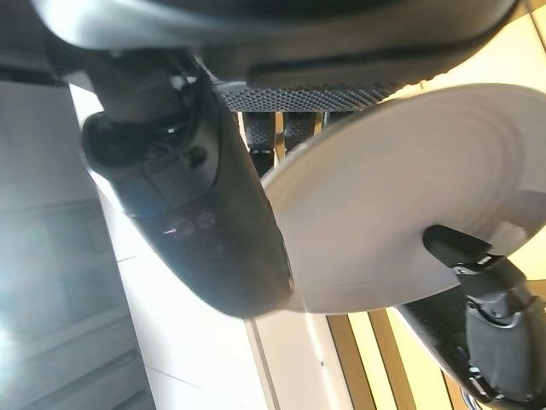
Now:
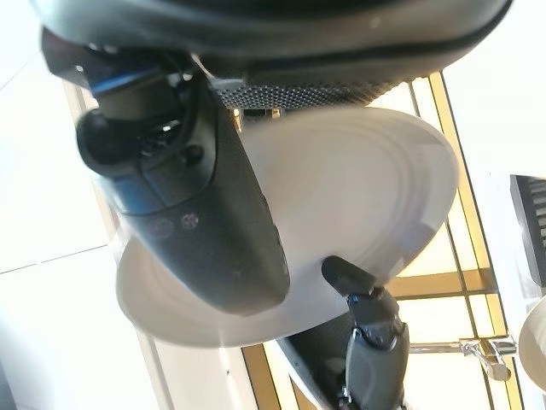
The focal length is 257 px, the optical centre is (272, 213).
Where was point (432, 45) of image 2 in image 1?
on the gripper
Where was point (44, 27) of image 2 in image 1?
on the gripper
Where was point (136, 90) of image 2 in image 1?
on the gripper
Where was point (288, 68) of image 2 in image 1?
on the gripper
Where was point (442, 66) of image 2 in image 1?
on the gripper
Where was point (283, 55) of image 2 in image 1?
on the gripper
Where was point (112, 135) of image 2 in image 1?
on the gripper
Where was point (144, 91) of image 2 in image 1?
on the gripper
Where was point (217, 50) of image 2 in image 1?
on the gripper
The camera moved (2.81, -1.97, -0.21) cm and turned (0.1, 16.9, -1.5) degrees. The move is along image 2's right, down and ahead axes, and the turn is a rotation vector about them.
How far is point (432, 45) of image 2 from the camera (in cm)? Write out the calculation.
Same point in image 1: it moves with the camera, so can't triangulate
Estimated depth ≈ 5.0 cm
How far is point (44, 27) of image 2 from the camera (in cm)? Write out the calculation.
Same point in image 1: it moves with the camera, so can't triangulate
Estimated depth ≈ 4.4 cm
